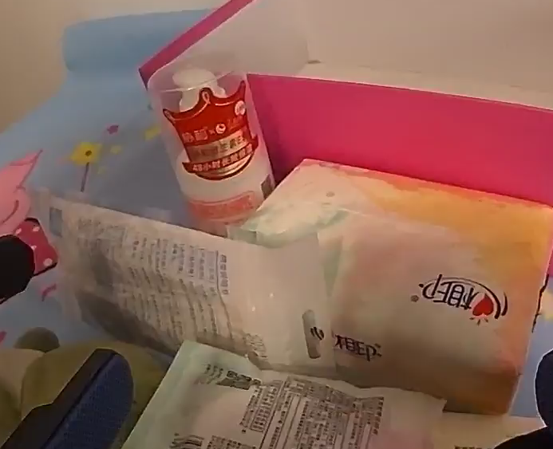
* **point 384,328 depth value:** 6.1 inches.
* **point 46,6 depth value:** 26.2 inches.
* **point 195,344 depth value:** 7.4 inches.
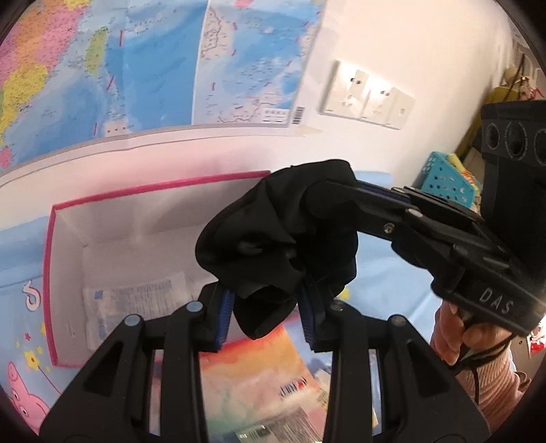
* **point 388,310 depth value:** 10.8 inches.
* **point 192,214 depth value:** 10.3 inches.
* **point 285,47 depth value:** 6.8 inches.
